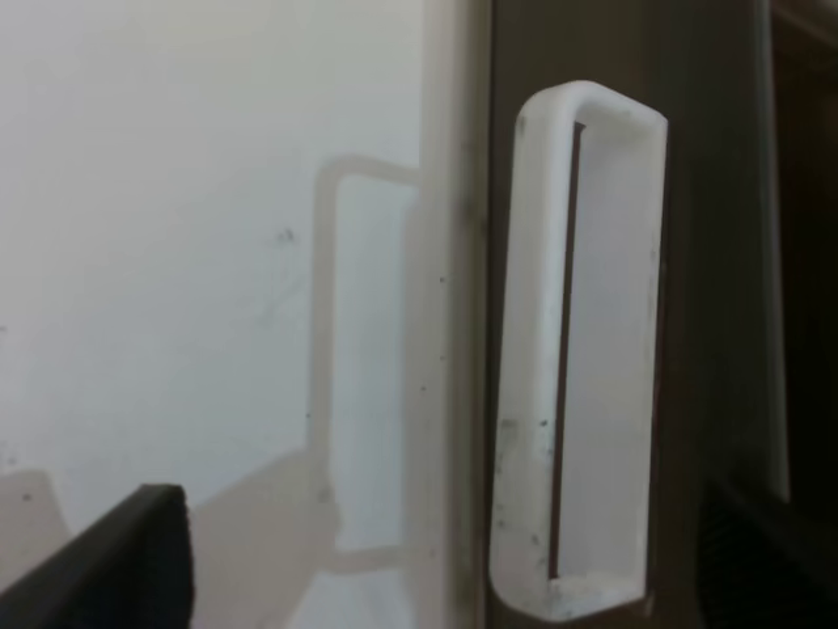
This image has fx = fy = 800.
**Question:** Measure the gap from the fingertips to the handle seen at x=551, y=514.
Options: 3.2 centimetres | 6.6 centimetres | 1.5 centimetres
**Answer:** 3.2 centimetres

